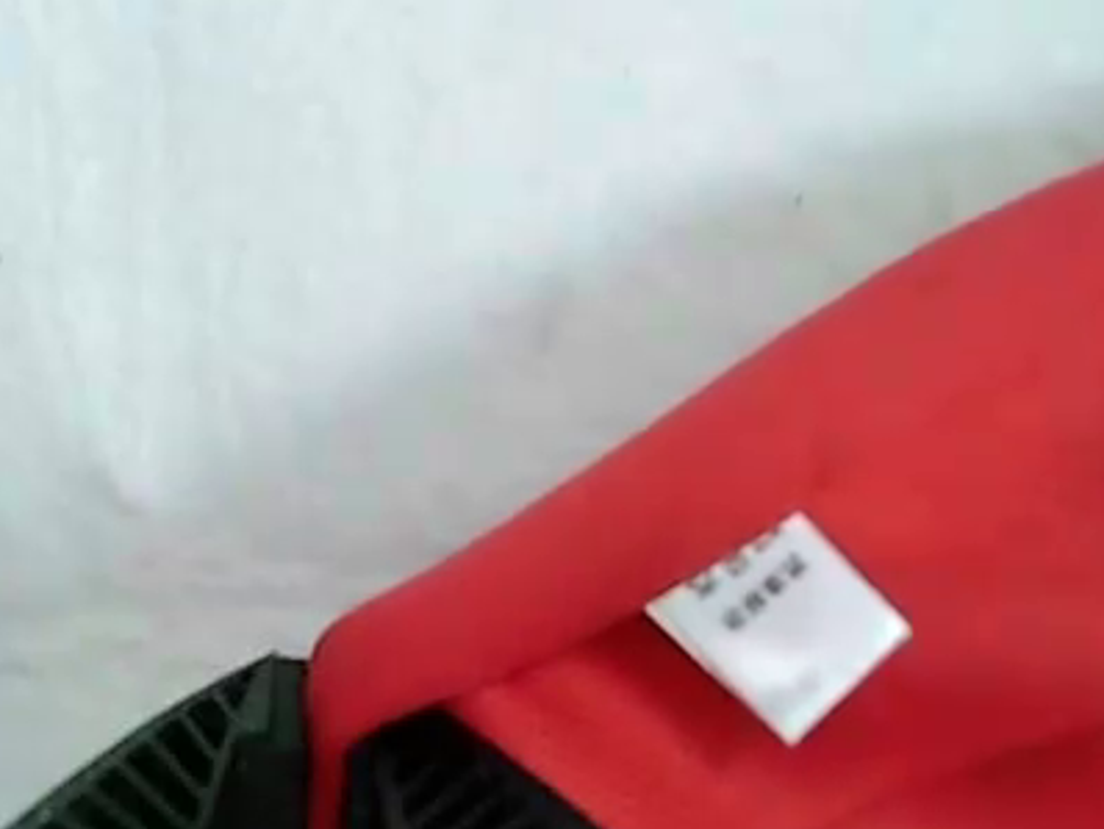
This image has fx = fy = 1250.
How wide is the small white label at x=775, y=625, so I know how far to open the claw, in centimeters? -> approx. 1.9 centimeters
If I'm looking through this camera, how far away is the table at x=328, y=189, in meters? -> approx. 0.150 meters
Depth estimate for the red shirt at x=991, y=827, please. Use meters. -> approx. 0.133 meters
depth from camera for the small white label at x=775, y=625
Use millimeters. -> approx. 128 millimeters
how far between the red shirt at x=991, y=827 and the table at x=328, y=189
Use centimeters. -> approx. 10.2 centimeters
